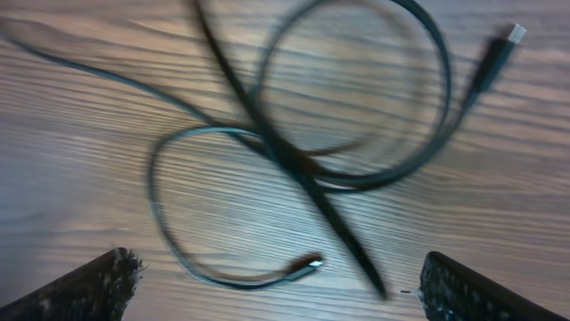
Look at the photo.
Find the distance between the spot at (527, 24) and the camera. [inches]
5.3 inches.
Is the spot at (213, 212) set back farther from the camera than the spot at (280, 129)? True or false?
True.
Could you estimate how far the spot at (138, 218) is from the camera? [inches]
9.2 inches.
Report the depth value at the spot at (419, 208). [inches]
7.1 inches.
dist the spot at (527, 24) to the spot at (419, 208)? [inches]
4.3 inches.
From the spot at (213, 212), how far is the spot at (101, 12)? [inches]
5.8 inches.
